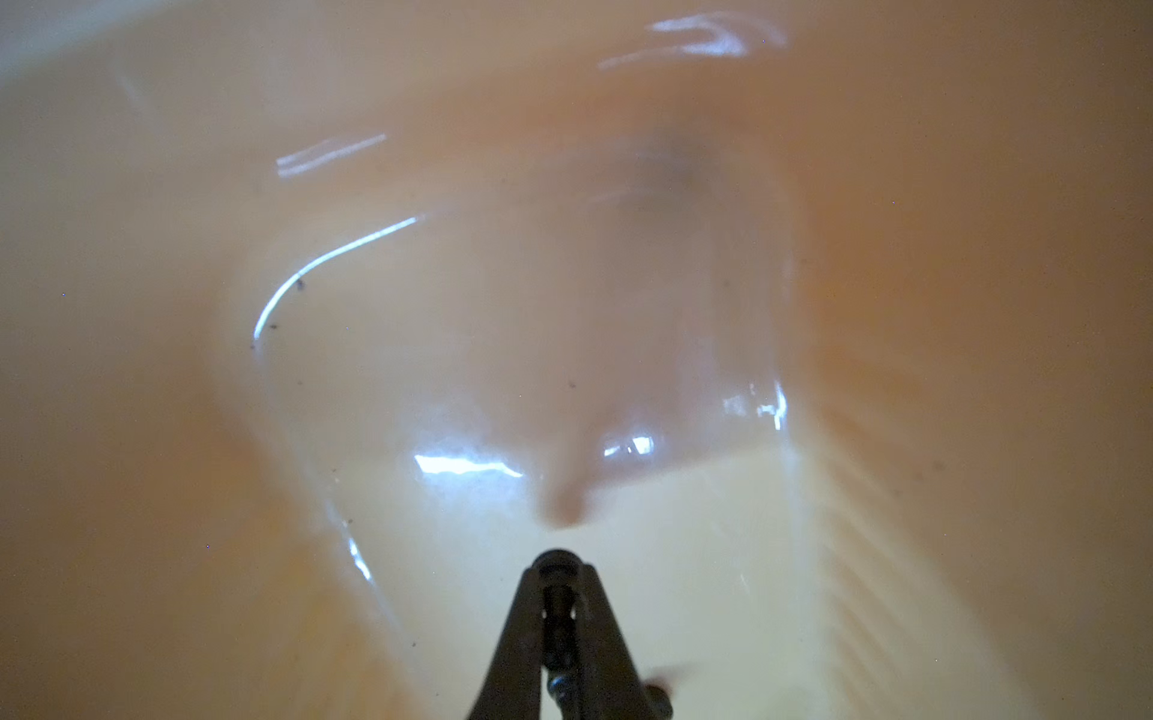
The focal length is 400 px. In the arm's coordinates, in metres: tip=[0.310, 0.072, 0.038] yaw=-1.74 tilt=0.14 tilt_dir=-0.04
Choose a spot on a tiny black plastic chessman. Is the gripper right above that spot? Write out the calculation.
Tiny black plastic chessman: at (562, 633)
Where the gripper would land: (552, 516)
Error right in the image ≈ 0.003 m
Error up in the image ≈ 0.001 m
Image right, in the arm's axes = (cos(yaw), sin(yaw)) = (cos(-1.74), sin(-1.74)) = (-0.168, -0.986)
Image up, in the arm's axes = (-sin(yaw), cos(yaw)) = (0.986, -0.168)
Move = error right · image right + error up · image up = 0.003 · (-0.168, -0.986) + 0.001 · (0.986, -0.168) = (0.000, -0.003) m
New position = tip + move = (0.310, 0.072) + (0.000, -0.003) = (0.310, 0.069) m
Distance to move = √(0.000² + (-0.003)²) = 0.003 m
Lined up (within 0.02 m)? 0.003 < 0.02, so yes
